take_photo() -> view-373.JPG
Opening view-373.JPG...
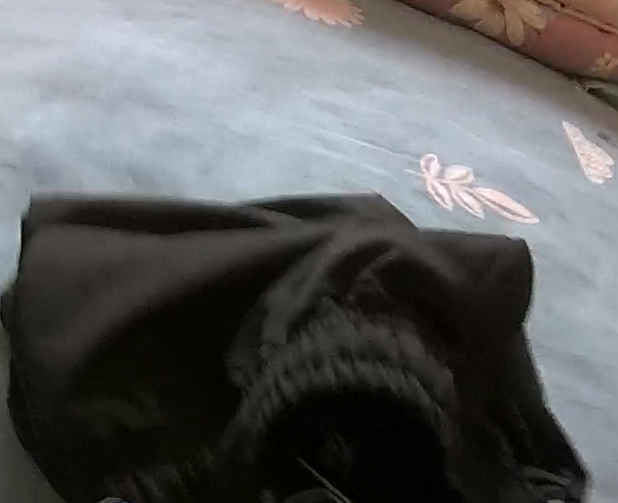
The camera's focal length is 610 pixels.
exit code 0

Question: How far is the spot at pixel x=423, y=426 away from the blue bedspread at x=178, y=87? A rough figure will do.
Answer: 40cm

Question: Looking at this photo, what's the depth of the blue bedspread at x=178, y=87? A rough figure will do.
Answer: 48cm

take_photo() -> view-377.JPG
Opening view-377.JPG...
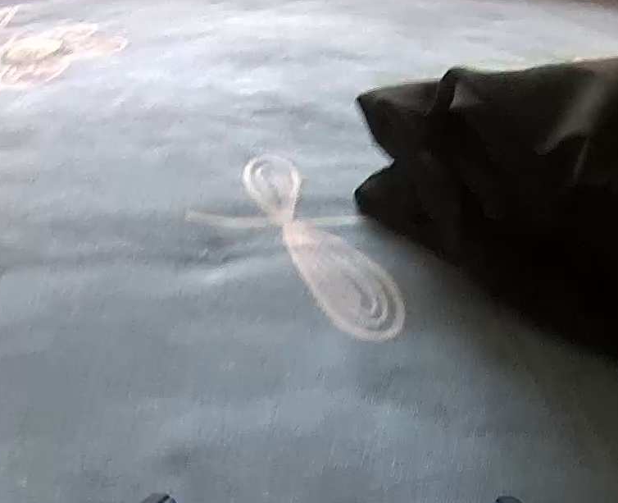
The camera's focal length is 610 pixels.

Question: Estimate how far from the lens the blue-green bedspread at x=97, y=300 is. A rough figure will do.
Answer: 23cm

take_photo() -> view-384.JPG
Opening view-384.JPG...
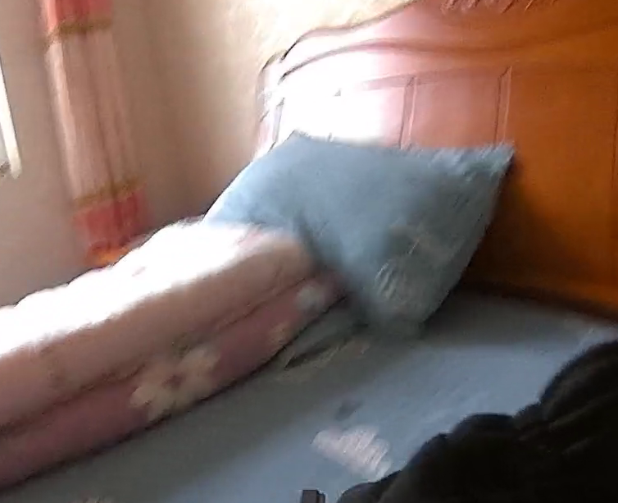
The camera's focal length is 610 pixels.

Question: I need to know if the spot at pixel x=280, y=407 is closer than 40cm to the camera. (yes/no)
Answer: No

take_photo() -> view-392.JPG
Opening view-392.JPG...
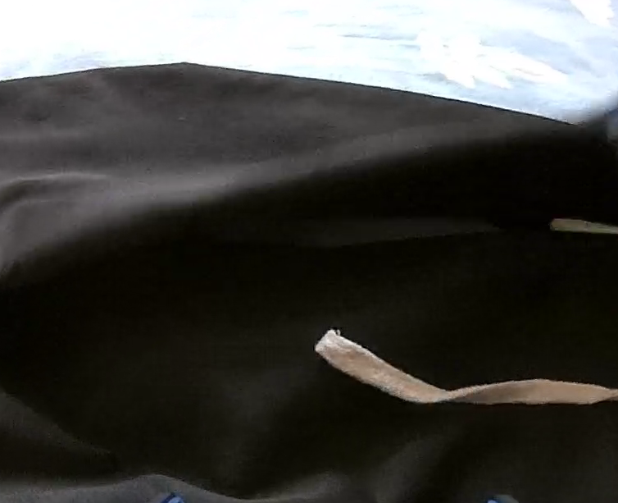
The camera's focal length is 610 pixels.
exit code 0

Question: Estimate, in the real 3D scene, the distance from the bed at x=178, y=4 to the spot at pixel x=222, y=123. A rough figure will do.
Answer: 17cm

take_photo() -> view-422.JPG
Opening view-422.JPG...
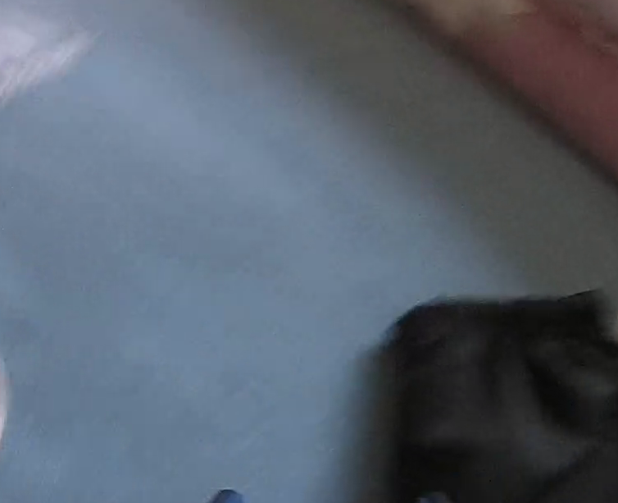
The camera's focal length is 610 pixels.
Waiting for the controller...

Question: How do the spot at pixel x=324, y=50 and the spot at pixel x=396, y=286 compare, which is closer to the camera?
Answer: The spot at pixel x=396, y=286

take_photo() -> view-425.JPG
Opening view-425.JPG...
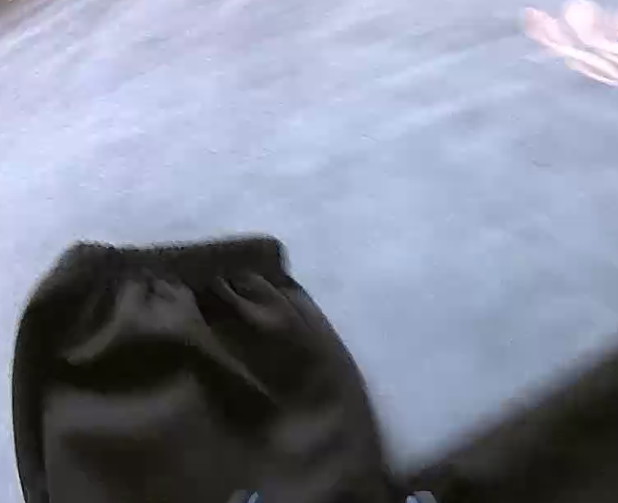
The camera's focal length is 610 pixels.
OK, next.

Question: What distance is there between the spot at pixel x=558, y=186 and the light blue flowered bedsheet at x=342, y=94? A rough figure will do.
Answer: 12cm

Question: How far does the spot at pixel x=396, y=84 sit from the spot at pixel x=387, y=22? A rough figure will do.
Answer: 6cm

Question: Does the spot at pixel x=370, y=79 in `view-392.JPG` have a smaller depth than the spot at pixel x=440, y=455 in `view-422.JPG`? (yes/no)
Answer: No

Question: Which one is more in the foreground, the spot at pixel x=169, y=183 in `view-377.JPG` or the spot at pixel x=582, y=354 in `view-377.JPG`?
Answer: The spot at pixel x=582, y=354 in `view-377.JPG`

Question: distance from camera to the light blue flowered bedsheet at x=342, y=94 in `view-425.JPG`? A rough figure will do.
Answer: 31cm

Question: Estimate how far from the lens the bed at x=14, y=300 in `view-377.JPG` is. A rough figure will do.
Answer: 23cm

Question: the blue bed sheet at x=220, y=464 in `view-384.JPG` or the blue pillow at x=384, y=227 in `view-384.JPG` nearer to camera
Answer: The blue bed sheet

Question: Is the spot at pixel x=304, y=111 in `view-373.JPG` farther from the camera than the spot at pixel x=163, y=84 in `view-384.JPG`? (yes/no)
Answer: No

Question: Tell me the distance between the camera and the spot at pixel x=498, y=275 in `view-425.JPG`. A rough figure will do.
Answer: 24cm

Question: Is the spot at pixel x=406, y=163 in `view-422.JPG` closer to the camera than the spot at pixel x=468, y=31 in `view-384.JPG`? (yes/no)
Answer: Yes

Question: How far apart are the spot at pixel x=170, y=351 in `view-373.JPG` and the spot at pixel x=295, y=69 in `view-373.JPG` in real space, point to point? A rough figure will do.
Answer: 44cm

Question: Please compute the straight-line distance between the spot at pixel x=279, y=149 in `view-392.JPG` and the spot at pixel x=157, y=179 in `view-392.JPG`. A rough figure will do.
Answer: 6cm

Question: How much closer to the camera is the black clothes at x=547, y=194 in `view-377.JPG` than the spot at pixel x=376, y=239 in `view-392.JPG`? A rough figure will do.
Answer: 3cm

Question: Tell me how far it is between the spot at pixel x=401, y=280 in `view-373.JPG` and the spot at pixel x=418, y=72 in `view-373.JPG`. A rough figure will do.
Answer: 56cm

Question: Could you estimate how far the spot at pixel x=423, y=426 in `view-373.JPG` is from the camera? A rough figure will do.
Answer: 15cm

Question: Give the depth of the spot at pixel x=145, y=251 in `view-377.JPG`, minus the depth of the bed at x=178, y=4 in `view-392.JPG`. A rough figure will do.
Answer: -16cm

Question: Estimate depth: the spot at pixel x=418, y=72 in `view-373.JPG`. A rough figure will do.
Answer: 68cm

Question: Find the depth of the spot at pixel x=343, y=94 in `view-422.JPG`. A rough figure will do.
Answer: 34cm

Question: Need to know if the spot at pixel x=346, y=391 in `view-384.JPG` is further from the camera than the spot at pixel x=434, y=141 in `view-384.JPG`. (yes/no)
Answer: No

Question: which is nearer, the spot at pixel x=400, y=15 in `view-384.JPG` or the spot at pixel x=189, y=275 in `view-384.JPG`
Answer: The spot at pixel x=189, y=275 in `view-384.JPG`

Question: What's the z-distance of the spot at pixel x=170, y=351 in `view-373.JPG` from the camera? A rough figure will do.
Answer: 19cm

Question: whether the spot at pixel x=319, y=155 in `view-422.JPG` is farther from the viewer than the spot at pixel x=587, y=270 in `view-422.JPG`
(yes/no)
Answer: No

